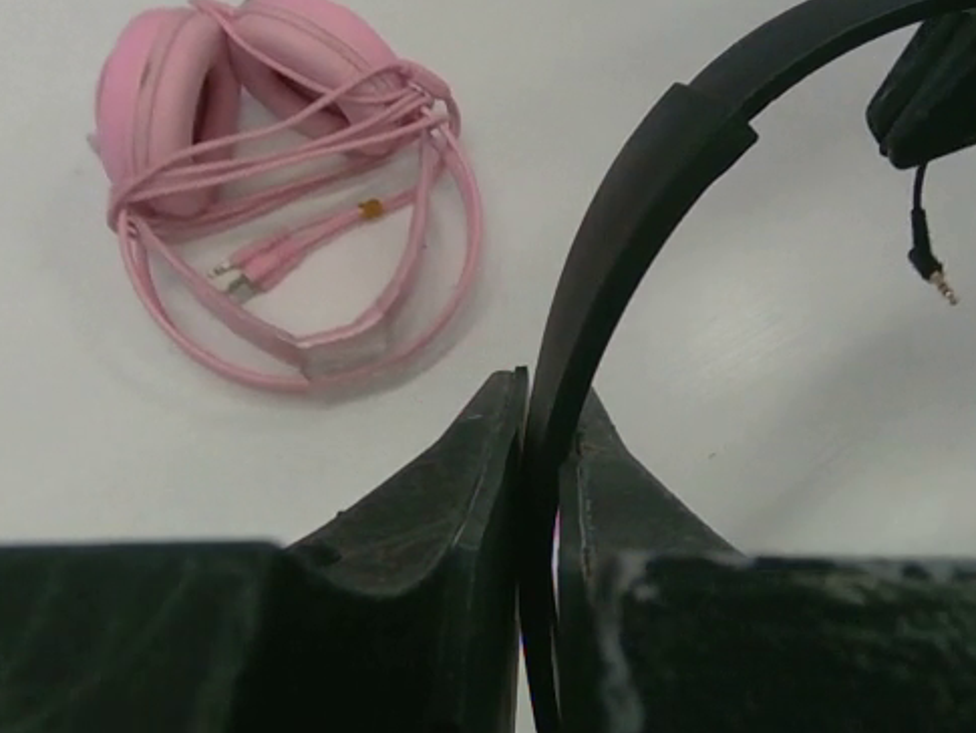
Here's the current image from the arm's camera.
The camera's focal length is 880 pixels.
[request] Assuming x increases rightward, does the pink headphones have a larger x-coordinate than the image's centre pixel?
A: no B: yes
[reply] A
[request] For someone facing the lens head-on, which arm, right or left, would have to reach across their body to touch the pink headphones?
A: left B: right
[reply] A
